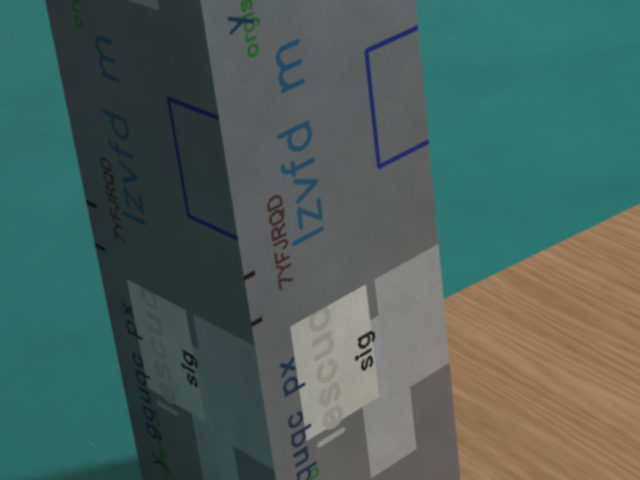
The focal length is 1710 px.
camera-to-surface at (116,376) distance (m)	0.628
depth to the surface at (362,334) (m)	0.483
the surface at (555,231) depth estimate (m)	0.685
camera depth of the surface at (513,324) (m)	0.627
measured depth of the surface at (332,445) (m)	0.489
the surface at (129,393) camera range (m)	0.526
